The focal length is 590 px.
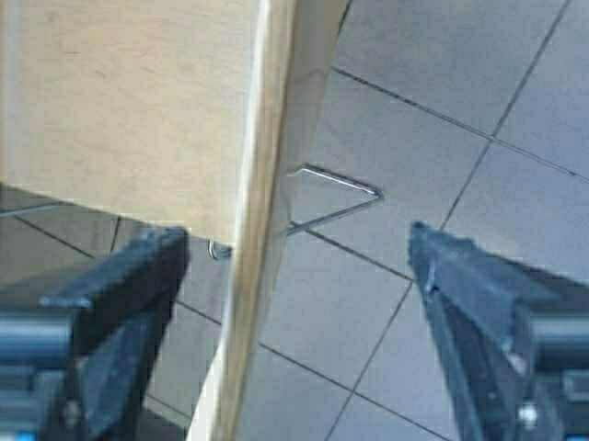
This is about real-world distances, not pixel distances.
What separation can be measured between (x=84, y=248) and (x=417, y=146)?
0.751m

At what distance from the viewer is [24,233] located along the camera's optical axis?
51.36 inches

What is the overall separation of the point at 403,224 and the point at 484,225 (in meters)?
0.140

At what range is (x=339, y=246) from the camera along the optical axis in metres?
1.106

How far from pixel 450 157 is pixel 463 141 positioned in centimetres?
3.4

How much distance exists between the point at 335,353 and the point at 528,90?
625mm

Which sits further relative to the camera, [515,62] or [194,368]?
[194,368]

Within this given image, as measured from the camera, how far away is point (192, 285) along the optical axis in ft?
4.055

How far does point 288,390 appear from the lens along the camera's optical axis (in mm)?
1260

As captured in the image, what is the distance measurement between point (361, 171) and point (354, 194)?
4.6 centimetres

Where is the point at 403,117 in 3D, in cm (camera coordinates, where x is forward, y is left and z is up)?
(98.4, -13.9, 14.8)

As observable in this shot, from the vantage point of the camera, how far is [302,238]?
1.124 metres

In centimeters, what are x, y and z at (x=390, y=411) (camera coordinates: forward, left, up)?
(120.3, -14.4, -42.1)

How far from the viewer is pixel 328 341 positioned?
118.5 centimetres

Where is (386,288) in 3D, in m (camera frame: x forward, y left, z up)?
(1.107, -0.124, -0.154)

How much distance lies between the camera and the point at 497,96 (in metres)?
0.932

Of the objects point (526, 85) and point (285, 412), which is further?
point (285, 412)

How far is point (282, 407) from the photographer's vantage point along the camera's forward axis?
128.2 centimetres

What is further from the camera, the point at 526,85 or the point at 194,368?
the point at 194,368

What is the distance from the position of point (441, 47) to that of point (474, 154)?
0.603ft

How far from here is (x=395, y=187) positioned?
103.3cm
